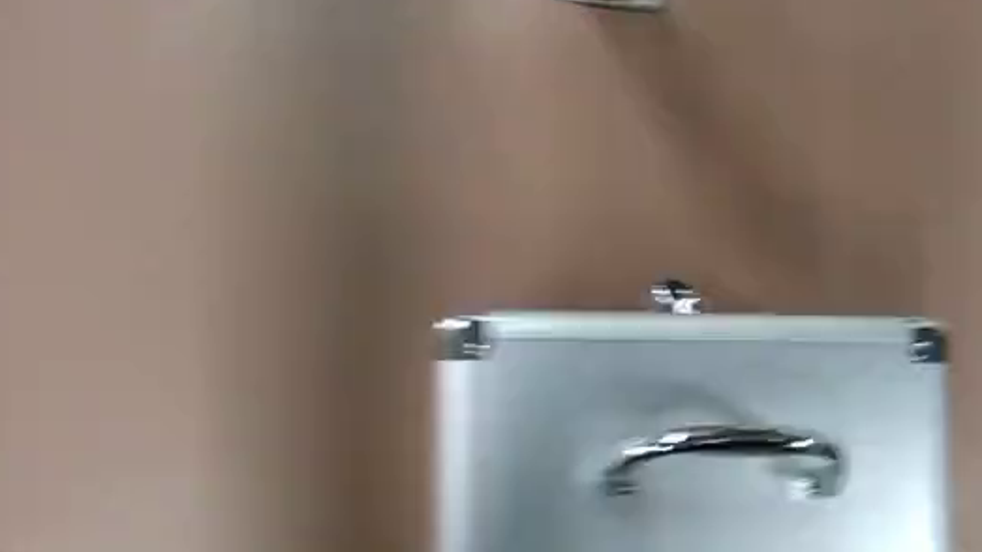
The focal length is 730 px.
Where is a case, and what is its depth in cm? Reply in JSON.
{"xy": [524, 475], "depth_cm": 32.3}
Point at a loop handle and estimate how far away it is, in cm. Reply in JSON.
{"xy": [723, 440], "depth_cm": 32.8}
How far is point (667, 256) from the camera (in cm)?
50.0
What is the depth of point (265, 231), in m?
0.46
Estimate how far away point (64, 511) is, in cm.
43.8
